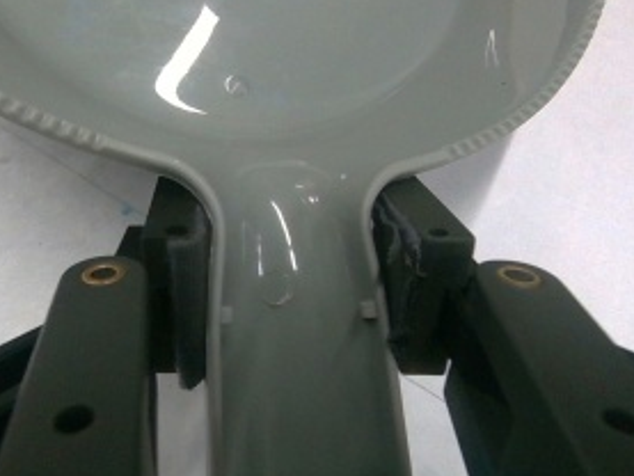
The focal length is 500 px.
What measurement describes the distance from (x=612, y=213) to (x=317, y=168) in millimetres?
97

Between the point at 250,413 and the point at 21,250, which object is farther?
the point at 21,250

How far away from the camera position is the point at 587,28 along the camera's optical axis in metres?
0.120

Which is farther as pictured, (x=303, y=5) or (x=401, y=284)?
(x=303, y=5)

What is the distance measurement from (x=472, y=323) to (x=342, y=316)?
0.070 ft

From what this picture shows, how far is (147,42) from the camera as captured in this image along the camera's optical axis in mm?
107

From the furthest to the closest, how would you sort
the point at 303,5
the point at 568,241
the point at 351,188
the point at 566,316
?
the point at 568,241 > the point at 303,5 > the point at 351,188 > the point at 566,316

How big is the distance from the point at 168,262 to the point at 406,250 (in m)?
0.040

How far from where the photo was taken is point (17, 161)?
0.111 metres

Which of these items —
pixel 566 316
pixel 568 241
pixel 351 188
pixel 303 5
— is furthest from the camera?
pixel 568 241

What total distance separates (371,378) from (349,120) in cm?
5.9

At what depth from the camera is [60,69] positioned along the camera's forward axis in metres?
0.098

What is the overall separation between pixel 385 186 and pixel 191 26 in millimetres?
58

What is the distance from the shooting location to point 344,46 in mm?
121

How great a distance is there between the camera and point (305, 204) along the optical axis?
9.7 centimetres

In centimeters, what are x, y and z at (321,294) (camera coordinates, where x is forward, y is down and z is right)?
(9.1, 1.0, 0.1)

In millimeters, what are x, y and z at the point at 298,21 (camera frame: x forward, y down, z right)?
(119, -51, -5)

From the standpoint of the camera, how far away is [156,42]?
10.7 cm

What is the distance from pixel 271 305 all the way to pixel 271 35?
6.5 cm

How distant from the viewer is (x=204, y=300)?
0.083 m

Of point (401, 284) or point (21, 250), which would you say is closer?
point (401, 284)

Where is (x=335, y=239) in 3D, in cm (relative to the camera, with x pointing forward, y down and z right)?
(9.5, 0.0, 0.3)

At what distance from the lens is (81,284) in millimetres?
71
